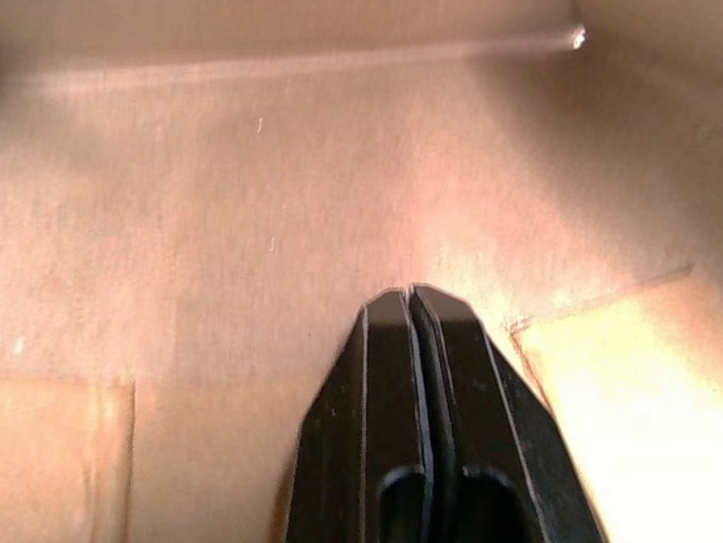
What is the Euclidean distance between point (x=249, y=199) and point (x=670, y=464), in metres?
0.098 metres.

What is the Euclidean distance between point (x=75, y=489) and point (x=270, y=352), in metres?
0.039 metres.

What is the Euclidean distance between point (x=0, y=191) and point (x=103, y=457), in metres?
0.074 metres.

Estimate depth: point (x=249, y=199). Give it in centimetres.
12.1 centimetres.

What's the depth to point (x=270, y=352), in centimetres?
10.0 centimetres.

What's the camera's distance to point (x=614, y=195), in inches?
4.6 inches.

